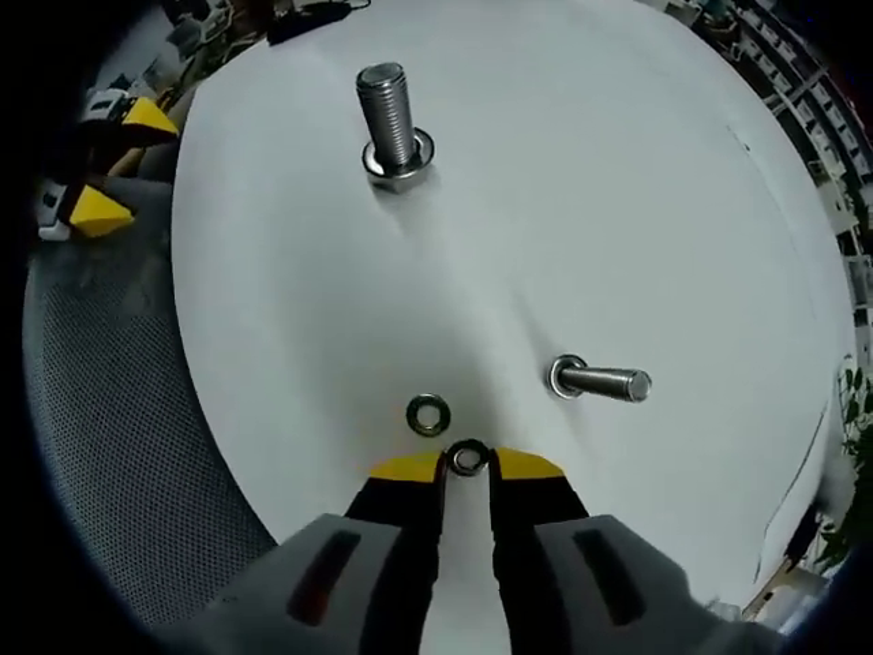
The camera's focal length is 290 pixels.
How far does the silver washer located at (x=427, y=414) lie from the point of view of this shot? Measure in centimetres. 12.4
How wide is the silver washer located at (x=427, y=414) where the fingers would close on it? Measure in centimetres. 2.0
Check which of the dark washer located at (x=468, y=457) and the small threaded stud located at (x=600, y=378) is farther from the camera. dark washer
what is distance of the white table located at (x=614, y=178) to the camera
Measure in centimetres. 14.0
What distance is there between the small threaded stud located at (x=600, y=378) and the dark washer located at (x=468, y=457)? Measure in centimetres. 6.9
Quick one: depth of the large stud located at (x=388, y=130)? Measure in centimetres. 9.8
